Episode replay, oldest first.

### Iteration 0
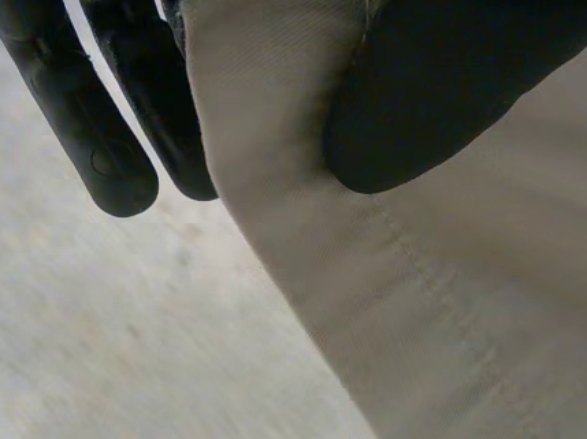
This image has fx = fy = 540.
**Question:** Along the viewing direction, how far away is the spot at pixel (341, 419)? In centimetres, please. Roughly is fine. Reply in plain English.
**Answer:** It's 55 centimeters away.


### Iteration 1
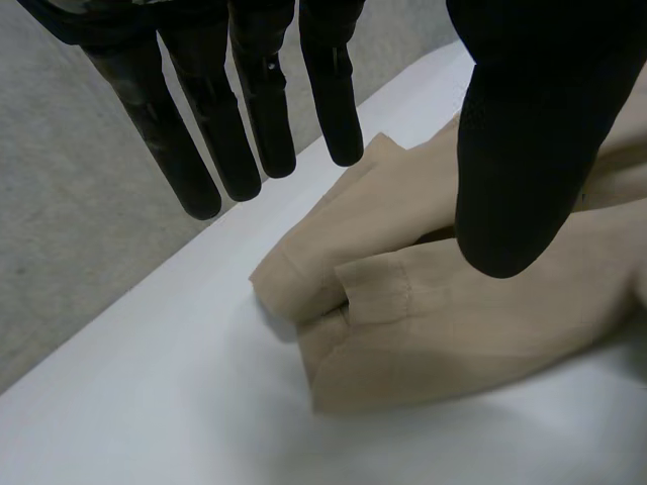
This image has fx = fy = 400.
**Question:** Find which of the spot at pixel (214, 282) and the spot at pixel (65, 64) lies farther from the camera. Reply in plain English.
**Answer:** the spot at pixel (65, 64)


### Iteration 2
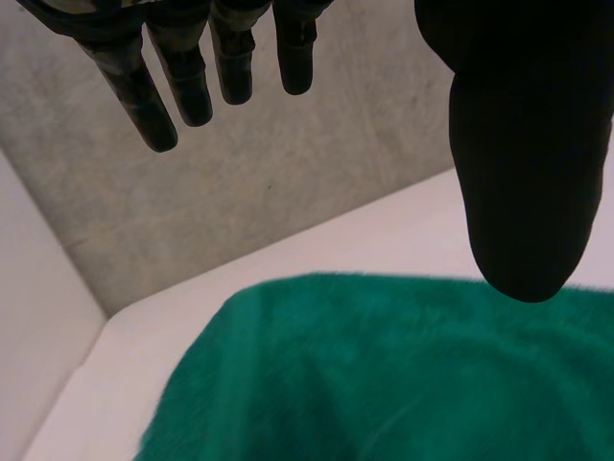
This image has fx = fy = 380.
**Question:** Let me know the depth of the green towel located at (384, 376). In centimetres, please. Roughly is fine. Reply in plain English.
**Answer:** I'd say 30 centimeters.

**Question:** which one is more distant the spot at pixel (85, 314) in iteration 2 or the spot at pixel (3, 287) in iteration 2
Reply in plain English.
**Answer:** It would be the spot at pixel (85, 314) in iteration 2.

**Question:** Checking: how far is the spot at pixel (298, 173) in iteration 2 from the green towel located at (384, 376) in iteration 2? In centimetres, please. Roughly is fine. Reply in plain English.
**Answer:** The distance is about 45 centimeters.


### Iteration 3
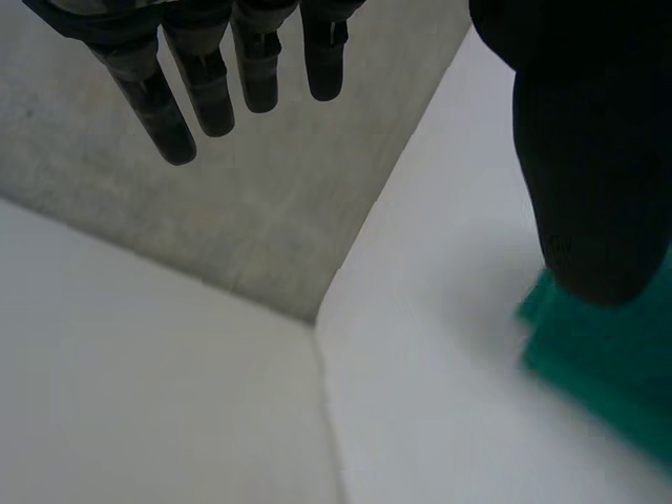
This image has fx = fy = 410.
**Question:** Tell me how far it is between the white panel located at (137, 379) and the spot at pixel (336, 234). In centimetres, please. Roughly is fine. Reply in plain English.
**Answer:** 36 centimeters or so.

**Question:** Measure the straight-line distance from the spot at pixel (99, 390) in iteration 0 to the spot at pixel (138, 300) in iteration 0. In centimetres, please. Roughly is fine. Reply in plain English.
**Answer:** roughly 11 centimeters

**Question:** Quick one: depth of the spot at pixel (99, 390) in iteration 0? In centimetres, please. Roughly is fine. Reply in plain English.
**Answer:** About 60 centimeters from the camera.

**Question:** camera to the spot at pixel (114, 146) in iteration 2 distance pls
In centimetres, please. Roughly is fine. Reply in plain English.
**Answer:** Depth: 61 centimeters.

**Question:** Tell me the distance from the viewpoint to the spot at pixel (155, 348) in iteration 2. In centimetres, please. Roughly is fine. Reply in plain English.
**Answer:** I'd estimate 49 centimeters.

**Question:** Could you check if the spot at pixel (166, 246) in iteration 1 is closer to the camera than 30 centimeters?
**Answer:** nope

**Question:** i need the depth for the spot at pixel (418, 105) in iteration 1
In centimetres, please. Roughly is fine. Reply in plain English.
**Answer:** Roughly 56 centimeters.

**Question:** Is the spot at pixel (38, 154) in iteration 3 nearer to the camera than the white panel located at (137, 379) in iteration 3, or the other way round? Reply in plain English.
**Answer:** That's the white panel located at (137, 379) in iteration 3.

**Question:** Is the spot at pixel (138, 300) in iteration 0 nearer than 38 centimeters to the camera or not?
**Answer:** nope

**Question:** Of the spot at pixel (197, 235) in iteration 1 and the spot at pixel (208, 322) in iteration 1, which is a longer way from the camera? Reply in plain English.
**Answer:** Farther: the spot at pixel (197, 235) in iteration 1

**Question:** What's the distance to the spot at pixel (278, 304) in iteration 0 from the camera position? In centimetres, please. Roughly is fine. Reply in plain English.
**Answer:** I'd estimate 62 centimeters.

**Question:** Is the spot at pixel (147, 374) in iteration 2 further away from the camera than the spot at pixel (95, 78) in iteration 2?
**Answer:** nope

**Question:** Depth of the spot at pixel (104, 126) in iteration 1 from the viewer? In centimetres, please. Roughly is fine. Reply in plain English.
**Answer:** It's 52 centimeters away.

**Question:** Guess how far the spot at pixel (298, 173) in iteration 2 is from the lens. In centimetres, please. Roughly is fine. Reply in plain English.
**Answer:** About 69 centimeters from the camera.

